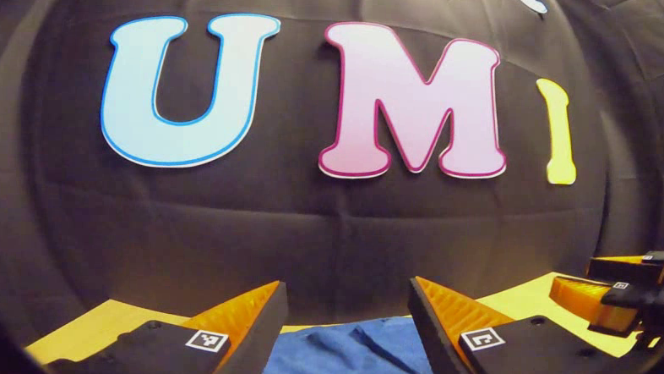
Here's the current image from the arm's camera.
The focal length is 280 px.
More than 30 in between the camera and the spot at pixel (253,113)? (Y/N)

N

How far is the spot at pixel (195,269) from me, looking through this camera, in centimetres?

42.3 cm

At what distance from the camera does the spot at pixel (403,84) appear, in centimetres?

40.9 cm

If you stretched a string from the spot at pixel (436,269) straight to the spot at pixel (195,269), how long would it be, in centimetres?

44.0 cm

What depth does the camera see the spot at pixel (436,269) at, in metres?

0.461 m

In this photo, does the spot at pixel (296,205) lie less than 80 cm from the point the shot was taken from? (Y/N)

Y

